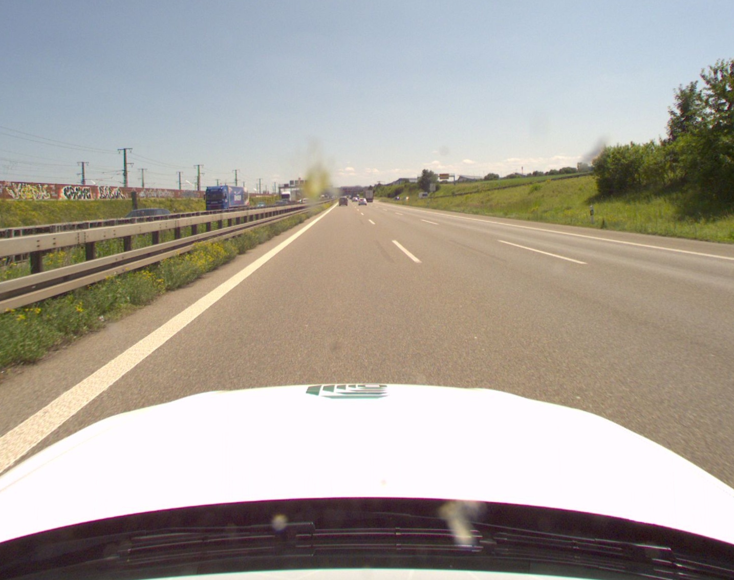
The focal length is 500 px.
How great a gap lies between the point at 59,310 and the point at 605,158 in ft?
149

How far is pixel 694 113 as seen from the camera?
112ft

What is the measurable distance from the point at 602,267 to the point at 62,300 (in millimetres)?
9976

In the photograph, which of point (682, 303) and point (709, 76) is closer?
point (682, 303)

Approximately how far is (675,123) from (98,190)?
7340 centimetres

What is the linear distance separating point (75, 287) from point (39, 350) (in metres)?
1.63

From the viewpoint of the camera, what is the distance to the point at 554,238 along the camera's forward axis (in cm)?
1859

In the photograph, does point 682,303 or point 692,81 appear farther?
point 692,81

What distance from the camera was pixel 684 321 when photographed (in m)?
6.32

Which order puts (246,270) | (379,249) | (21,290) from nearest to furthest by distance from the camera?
(21,290), (246,270), (379,249)

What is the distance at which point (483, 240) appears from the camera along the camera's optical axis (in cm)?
1775

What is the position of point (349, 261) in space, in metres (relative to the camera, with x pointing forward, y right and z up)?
(12.07, -0.47, 0.70)

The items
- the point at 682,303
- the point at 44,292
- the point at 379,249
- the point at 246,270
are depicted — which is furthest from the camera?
the point at 379,249

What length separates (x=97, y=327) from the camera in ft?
19.6

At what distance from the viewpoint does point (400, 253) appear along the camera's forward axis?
14030 millimetres

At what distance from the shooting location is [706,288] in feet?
27.5

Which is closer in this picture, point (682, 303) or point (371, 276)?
point (682, 303)

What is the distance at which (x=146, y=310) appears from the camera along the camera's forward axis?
272 inches

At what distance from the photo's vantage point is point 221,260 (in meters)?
11.4

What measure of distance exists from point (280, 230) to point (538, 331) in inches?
680

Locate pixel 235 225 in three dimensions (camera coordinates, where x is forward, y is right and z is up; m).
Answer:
(18.19, -4.97, 2.37)

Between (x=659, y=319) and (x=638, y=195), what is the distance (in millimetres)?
34827

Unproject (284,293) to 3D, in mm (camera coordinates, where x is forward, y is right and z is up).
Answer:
(8171, -1377, -27)
